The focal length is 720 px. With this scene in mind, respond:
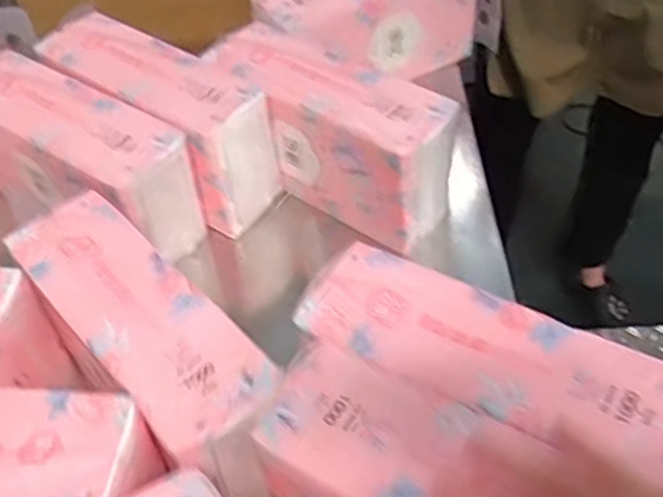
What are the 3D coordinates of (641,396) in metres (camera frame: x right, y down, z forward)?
(0.187, 0.089, 0.440)

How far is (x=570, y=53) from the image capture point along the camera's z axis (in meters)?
1.02

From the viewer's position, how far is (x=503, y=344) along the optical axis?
18.55 inches

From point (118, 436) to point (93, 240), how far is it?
0.17 metres

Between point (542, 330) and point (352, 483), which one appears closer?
point (352, 483)

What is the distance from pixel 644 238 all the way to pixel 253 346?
1.49 meters

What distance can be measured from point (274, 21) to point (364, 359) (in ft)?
1.39

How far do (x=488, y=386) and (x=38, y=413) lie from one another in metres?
0.29

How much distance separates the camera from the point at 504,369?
1.505ft

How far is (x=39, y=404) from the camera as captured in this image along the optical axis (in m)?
0.47

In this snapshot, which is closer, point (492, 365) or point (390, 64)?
point (492, 365)

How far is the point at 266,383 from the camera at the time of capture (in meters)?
0.47

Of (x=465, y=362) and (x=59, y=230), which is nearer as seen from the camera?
(x=465, y=362)

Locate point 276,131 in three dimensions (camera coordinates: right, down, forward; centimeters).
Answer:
(-5.4, -11.4, 70.2)

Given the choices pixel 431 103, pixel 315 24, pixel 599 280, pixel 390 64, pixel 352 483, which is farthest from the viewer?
pixel 599 280

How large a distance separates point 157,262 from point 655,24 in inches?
30.55

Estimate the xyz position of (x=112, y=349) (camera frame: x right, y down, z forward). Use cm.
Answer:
(-15.0, 6.9, 48.7)

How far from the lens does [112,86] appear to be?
26.89 inches

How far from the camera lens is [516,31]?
39.88 inches

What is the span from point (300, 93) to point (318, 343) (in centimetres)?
27.2

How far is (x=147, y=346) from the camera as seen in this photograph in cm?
48.5

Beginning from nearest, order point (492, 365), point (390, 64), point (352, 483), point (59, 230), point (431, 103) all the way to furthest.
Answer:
point (352, 483), point (492, 365), point (59, 230), point (431, 103), point (390, 64)

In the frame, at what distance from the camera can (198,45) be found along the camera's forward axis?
3.175 ft
